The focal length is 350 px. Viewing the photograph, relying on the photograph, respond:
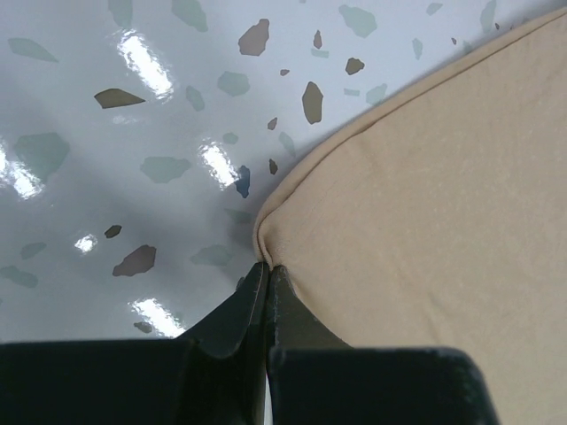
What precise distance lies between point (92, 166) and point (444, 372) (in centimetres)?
15.3

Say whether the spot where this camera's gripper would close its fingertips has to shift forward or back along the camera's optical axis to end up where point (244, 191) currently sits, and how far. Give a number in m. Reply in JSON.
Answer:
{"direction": "forward", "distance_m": 0.027}

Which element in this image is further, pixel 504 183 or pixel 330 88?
pixel 504 183

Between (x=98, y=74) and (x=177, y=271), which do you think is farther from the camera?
(x=177, y=271)

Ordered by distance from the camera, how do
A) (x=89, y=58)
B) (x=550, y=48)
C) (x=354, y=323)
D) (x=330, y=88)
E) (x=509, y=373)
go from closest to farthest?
(x=89, y=58) < (x=330, y=88) < (x=354, y=323) < (x=550, y=48) < (x=509, y=373)

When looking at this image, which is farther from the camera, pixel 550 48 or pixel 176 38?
pixel 550 48

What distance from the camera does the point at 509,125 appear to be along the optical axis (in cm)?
25.2

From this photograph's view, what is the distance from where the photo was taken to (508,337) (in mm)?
308

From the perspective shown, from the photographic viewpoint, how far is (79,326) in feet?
0.502

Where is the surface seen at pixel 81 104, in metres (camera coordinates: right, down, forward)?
(-0.084, -0.045, 0.139)

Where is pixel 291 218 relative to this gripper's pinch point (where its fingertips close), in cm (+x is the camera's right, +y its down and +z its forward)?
(0.9, -2.3, 4.0)

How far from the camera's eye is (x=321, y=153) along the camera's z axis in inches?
7.38

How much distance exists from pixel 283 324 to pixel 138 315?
0.355ft

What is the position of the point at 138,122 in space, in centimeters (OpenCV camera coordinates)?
(-6.5, -4.0, 14.9)

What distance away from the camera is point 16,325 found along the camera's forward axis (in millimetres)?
143

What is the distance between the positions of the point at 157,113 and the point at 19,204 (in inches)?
2.57

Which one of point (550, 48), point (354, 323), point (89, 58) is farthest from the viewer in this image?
point (550, 48)

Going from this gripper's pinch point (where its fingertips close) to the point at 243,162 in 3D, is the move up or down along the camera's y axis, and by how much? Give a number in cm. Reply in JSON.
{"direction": "up", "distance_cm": 5.1}

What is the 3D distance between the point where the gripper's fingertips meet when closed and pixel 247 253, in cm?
3.7

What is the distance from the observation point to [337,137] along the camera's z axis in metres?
0.190

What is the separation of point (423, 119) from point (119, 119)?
172mm

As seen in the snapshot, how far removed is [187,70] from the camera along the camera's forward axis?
153 millimetres

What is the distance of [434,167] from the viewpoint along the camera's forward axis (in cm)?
22.6

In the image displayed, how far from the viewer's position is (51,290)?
146 mm

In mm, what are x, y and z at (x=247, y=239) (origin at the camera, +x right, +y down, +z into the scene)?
(-22, 13, 180)

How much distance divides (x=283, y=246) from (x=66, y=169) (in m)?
0.107
